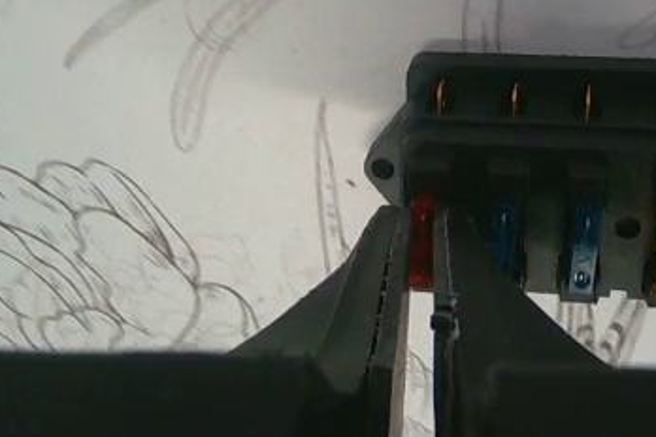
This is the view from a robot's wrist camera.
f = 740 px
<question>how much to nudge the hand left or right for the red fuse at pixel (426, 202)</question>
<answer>right: 5 mm</answer>
